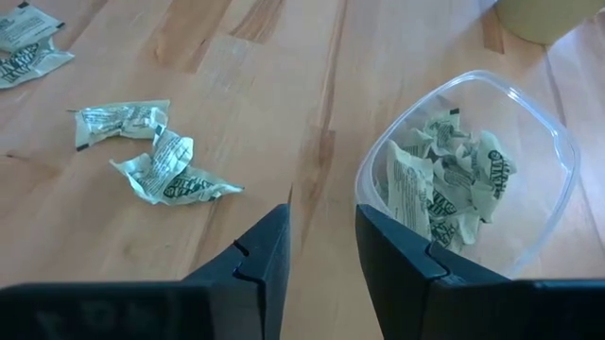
**Question:** the tub at pixel (560, 179) less than 0.44 meters from the end effector fingertips
Options: No | Yes
**Answer:** Yes

